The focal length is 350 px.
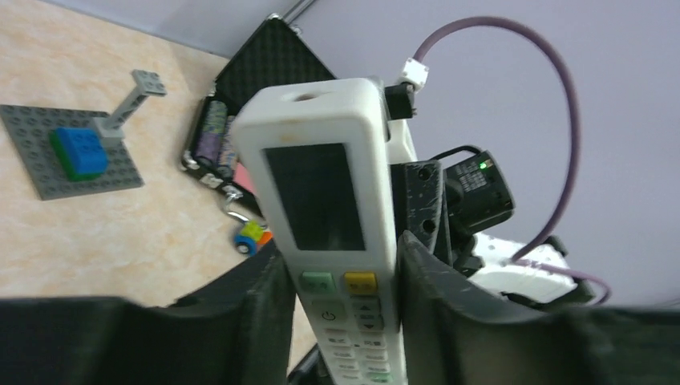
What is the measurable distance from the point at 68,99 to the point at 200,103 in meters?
0.23

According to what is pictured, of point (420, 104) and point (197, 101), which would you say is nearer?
point (197, 101)

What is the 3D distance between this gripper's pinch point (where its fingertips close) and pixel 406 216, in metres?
0.07

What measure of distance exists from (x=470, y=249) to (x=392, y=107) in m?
0.19

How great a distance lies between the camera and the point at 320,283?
117 mm

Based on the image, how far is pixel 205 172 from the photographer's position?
59.6 centimetres

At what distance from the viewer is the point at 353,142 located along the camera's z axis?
0.08 metres

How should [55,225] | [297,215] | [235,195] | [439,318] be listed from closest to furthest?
[439,318]
[297,215]
[55,225]
[235,195]

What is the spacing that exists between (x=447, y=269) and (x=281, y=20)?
2.358ft

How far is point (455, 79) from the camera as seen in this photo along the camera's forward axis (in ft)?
2.58

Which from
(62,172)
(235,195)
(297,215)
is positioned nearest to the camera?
(297,215)

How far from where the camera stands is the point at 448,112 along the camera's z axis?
80.4 centimetres

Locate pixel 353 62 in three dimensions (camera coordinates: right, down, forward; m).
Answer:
(0.019, -0.329, 0.872)

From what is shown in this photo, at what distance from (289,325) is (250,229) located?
20.26 inches

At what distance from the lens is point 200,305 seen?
7.0 centimetres

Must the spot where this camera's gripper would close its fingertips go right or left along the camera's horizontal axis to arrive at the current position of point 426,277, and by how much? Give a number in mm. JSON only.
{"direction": "right", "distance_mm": 22}

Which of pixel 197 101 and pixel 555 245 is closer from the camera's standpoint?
pixel 555 245

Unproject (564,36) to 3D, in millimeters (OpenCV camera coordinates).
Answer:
(451, -321, 704)

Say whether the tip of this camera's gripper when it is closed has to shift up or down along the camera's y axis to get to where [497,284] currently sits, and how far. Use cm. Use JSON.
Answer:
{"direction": "down", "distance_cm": 8.9}

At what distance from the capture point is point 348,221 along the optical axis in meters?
0.10

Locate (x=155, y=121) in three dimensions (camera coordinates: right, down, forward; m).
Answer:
(-0.335, -0.125, 0.605)

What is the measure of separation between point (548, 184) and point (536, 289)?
0.40m

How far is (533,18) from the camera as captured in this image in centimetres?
72.0

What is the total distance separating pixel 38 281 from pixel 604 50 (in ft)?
3.20

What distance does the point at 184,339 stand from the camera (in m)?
0.05

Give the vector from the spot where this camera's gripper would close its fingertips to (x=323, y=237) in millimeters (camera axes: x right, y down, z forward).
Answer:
(-7, -6, -46)

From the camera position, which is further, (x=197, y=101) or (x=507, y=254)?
(x=197, y=101)
